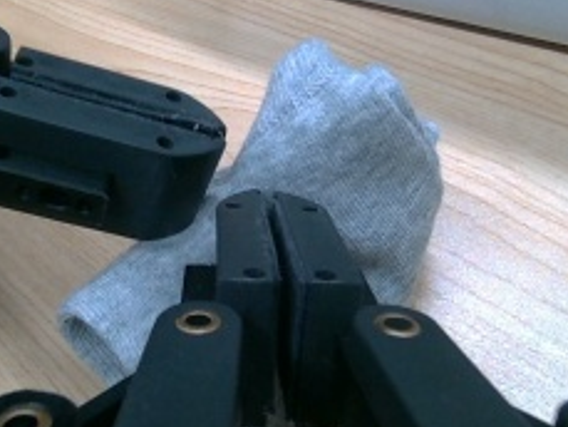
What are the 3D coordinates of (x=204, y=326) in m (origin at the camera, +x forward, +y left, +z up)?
(0.066, 0.010, -0.014)

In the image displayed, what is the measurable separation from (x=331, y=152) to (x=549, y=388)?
0.064m

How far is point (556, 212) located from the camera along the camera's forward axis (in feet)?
0.434

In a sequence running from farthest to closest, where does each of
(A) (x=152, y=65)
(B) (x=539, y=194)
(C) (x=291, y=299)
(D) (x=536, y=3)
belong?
(A) (x=152, y=65), (D) (x=536, y=3), (B) (x=539, y=194), (C) (x=291, y=299)

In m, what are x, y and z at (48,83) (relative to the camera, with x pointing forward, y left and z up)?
(0.088, 0.040, 0.022)

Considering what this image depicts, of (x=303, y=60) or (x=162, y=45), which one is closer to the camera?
(x=303, y=60)

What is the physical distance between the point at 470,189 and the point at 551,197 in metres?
0.018

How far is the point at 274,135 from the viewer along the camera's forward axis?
0.093 m

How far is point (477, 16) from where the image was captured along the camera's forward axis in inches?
6.69

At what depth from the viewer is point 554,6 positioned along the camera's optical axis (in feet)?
0.504

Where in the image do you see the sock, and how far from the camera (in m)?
[341,147], 0.090 m

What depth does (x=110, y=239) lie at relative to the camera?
147 millimetres

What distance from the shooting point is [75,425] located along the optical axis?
0.054m

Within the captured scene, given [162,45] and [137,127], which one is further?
[162,45]

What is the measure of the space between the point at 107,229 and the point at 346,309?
43mm

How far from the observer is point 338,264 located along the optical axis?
2.96 inches

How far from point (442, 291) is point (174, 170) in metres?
0.071

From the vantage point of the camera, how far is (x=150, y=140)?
8.1cm
